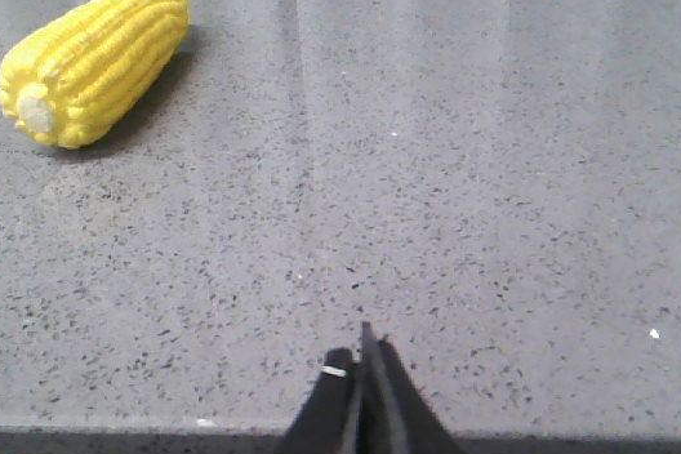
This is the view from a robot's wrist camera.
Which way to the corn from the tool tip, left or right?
left

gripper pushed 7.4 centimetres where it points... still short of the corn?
yes

